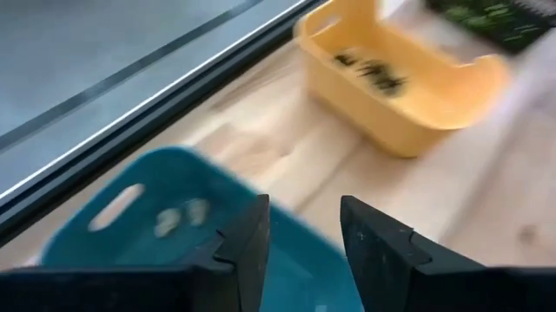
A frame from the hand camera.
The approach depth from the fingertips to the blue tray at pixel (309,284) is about 0.051 m.
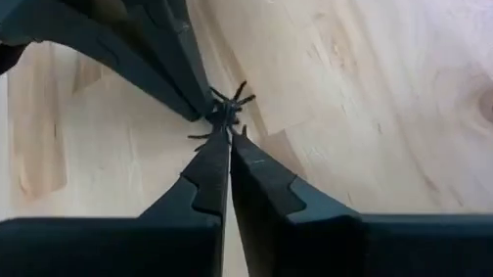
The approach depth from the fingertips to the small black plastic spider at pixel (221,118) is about 0.024 m.
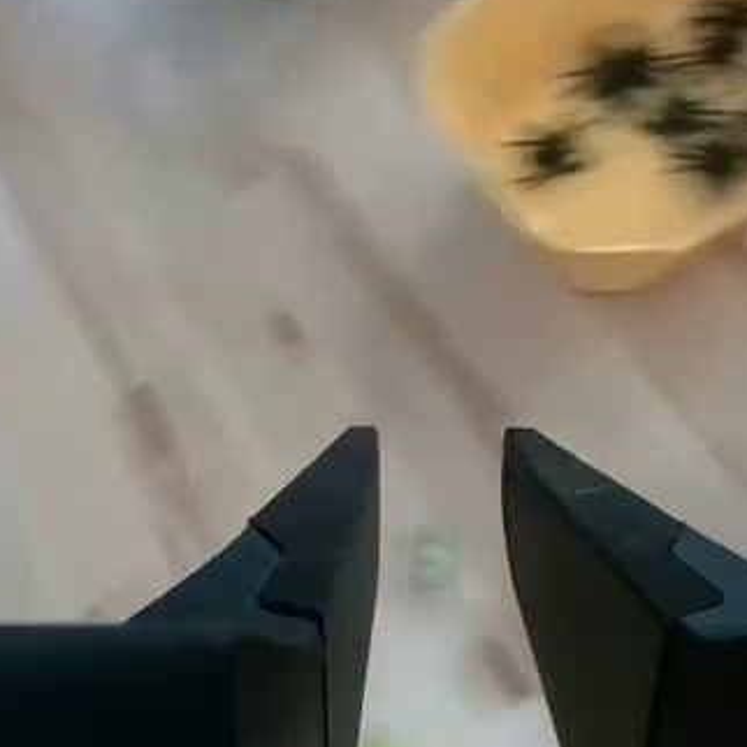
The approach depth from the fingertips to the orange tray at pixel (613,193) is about 0.171 m.
